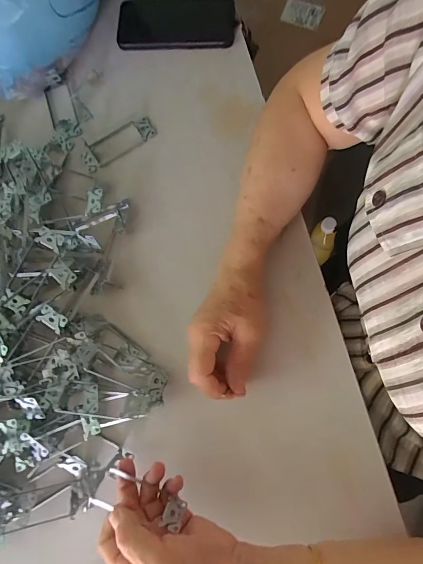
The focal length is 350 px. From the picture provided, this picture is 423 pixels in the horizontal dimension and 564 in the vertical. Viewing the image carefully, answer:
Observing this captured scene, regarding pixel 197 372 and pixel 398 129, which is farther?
pixel 197 372

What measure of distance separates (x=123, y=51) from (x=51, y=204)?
0.255 m

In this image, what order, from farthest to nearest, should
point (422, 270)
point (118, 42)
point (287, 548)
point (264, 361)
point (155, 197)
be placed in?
point (118, 42)
point (155, 197)
point (264, 361)
point (287, 548)
point (422, 270)

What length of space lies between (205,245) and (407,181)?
0.269 meters

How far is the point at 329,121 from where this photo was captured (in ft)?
1.208

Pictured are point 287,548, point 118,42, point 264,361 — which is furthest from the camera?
point 118,42

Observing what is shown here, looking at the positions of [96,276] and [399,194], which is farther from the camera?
[96,276]

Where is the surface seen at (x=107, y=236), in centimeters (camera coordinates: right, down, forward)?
(-13.1, -5.7, 47.4)

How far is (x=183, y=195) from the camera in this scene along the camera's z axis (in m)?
0.481

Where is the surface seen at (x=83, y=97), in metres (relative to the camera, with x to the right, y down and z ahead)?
(-0.176, -0.257, 0.534)

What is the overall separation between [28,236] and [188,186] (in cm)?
20.9

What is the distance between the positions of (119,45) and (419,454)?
0.678 m

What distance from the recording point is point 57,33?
0.492 meters

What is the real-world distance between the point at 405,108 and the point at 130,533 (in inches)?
16.03

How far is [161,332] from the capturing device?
0.454 meters

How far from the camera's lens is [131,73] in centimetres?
53.7

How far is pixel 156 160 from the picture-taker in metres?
0.495

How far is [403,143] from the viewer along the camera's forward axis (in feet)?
0.857

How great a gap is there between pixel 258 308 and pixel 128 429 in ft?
0.688

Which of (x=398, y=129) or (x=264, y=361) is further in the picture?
(x=264, y=361)

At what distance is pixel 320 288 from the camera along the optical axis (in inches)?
16.62

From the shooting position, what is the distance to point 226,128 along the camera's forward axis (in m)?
0.487

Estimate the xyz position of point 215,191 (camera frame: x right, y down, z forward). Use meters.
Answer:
(0.008, -0.117, 0.470)
